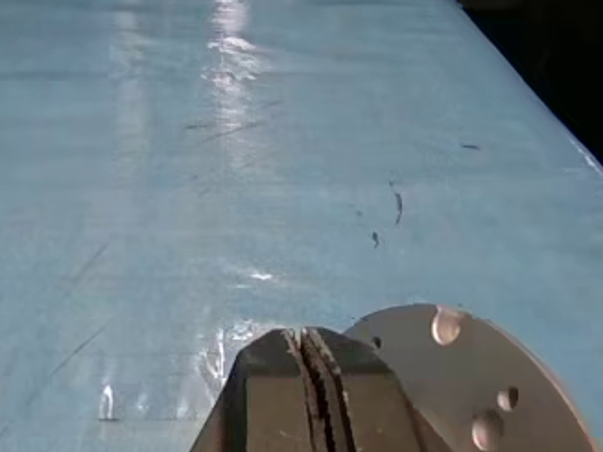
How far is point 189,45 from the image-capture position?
1.710ft

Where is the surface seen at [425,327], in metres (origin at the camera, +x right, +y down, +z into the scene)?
(0.020, 0.017, 0.121)

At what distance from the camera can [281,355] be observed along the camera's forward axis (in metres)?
0.087

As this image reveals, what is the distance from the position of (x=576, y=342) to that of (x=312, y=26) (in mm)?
365

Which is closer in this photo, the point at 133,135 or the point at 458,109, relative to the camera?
the point at 133,135

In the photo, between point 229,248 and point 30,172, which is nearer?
point 229,248

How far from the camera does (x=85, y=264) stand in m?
0.294

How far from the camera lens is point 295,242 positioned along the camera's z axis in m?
0.319

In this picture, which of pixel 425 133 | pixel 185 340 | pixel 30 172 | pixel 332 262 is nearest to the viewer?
pixel 185 340

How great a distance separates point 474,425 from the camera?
10.7cm

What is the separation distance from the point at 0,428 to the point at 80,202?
0.465 ft

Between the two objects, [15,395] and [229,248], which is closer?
[15,395]

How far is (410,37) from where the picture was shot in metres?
0.560

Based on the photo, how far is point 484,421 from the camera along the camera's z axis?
106mm

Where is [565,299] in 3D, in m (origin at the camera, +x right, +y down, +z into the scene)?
(0.105, 0.030, 0.298)

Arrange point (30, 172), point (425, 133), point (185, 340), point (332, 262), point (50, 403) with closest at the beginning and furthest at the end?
1. point (50, 403)
2. point (185, 340)
3. point (332, 262)
4. point (30, 172)
5. point (425, 133)

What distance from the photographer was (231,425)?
7.7 centimetres

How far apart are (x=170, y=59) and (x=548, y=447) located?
43.9cm

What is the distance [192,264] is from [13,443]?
110mm

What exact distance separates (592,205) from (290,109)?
175 mm

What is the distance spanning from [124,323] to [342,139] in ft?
0.620

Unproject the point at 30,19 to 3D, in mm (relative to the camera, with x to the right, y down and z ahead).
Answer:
(-208, -158, 555)

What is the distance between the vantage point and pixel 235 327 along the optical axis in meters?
0.268
